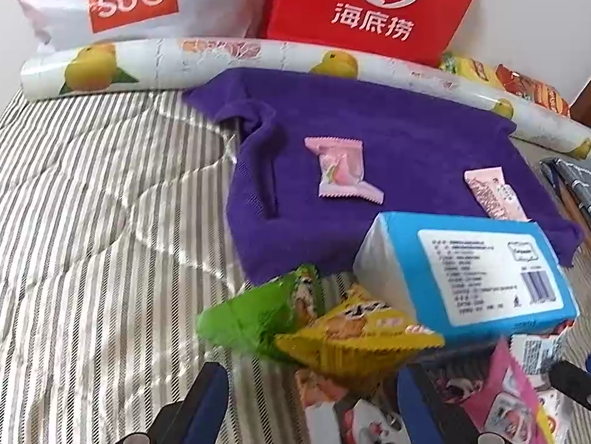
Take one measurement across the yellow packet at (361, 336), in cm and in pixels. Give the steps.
Physical size ≈ 4.2 cm
Endpoints: (336, 377), (383, 302)
Size in pixels = √((383 - 336)² + (377 - 302)²) = 89 px
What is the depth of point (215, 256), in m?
0.24
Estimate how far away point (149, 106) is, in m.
0.31
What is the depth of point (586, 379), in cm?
17.0
